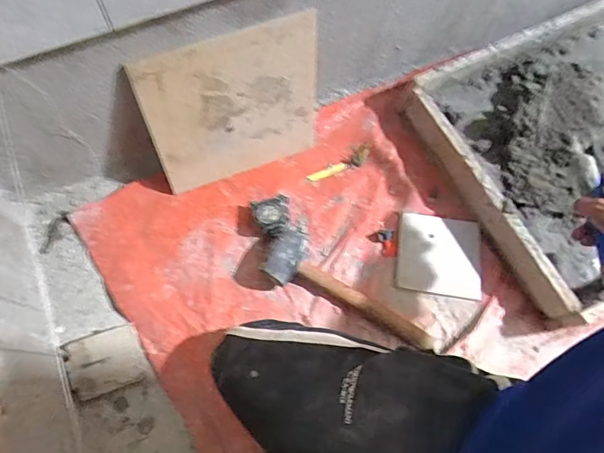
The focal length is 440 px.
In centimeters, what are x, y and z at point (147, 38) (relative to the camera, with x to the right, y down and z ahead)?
(-21.2, -25.8, 58.9)

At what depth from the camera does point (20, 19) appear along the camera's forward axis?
45.2 centimetres

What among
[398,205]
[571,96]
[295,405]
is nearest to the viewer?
[295,405]

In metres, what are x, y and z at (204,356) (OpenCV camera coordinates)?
(-0.168, 0.222, 0.749)

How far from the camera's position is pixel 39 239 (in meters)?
0.785

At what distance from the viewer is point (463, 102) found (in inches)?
36.98

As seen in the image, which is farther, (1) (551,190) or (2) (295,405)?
(1) (551,190)

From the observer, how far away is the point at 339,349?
0.606 metres

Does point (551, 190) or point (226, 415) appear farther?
point (551, 190)

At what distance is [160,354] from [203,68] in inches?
18.99

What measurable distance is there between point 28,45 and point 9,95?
0.333 feet

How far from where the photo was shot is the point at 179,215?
832mm

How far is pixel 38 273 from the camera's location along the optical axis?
0.746 meters

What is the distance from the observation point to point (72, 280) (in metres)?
0.770

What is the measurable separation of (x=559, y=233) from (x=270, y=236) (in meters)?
0.526

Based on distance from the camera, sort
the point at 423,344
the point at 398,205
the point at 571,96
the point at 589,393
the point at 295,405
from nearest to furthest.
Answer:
the point at 589,393 → the point at 295,405 → the point at 571,96 → the point at 423,344 → the point at 398,205

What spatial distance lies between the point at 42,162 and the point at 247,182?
0.365 meters

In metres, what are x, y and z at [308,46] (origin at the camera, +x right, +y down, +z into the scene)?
(0.010, -0.296, 0.736)

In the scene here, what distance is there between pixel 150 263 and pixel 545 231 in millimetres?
729

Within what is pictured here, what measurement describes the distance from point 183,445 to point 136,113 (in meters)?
0.548

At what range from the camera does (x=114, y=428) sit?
2.336 ft

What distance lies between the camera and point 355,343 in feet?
2.019

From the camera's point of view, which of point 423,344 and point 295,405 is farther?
point 423,344
